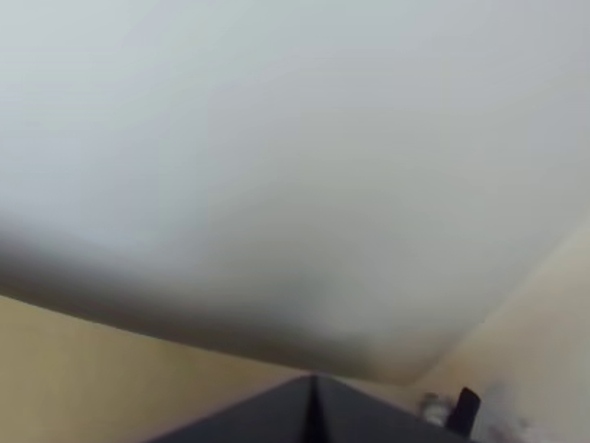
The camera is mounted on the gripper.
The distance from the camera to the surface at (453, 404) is 69.9 centimeters.
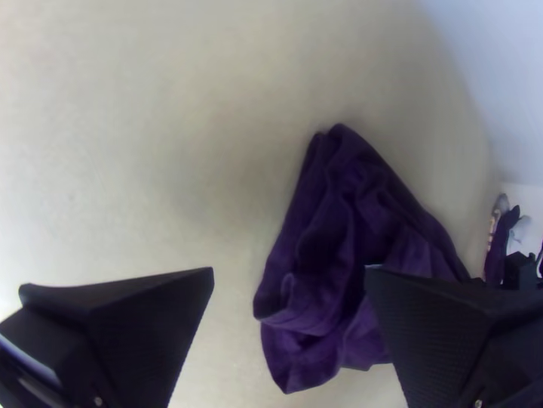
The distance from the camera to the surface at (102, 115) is 9.9 centimeters.
